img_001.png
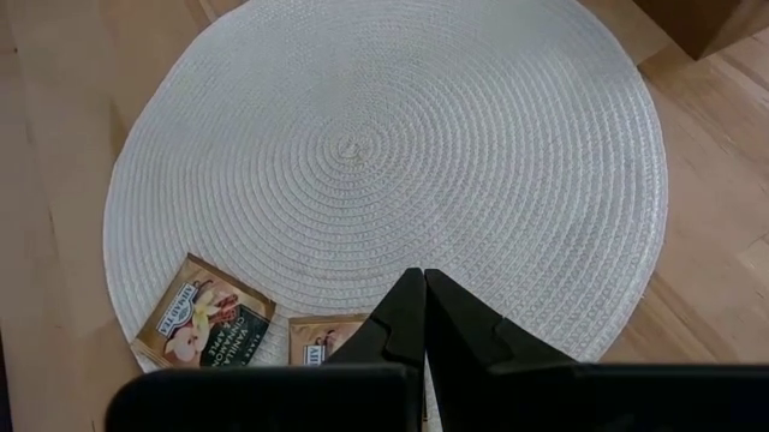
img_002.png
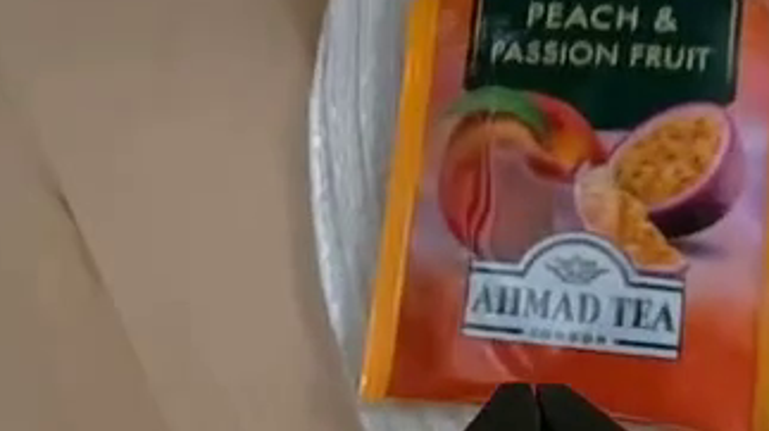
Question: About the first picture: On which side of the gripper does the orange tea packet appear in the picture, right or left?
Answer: Left

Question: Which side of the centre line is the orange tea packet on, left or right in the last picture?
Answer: Right

